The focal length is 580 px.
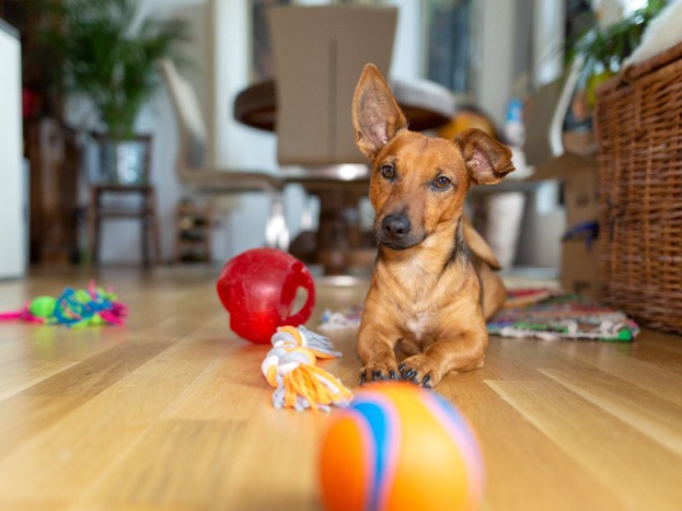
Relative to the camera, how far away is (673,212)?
5.87 feet

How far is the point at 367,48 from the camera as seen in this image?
3138 millimetres

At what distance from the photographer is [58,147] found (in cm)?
607

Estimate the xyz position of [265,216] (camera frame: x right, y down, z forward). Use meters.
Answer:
(-0.93, -0.48, 7.10)

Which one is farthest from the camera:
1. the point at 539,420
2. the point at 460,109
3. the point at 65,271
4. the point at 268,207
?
the point at 268,207

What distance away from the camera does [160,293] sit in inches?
125

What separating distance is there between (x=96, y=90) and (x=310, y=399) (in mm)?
6044

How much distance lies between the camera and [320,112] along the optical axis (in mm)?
3288

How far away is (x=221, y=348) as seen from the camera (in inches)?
63.6

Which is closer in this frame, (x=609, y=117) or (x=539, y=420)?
(x=539, y=420)

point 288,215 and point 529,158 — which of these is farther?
point 288,215

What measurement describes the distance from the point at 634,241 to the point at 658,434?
1.27 metres

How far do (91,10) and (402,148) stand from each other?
6.05 meters

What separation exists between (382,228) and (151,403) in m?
0.60

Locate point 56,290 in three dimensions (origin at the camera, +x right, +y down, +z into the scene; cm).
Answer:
(-156, 19, 318)

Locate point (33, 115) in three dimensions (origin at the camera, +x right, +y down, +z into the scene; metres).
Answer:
(-3.06, -1.40, 5.77)

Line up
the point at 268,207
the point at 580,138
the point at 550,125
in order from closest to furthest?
the point at 580,138, the point at 550,125, the point at 268,207

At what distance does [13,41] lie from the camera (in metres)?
3.91

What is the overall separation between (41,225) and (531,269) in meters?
4.99

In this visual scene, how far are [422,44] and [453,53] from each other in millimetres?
397

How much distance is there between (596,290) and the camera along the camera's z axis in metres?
2.52

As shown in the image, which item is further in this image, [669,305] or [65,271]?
[65,271]

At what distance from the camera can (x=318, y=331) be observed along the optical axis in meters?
1.93
